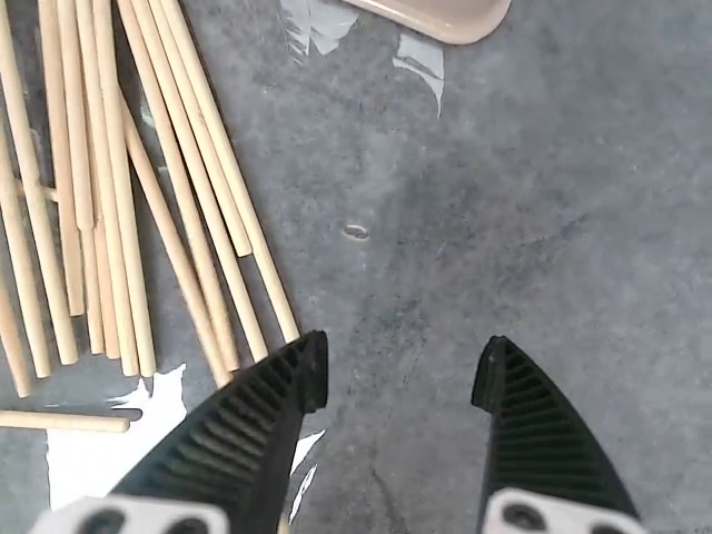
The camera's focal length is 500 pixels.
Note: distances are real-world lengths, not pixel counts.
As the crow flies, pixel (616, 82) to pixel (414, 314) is 116 mm.
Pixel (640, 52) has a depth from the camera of 189 mm.
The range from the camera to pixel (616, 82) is 190 mm.
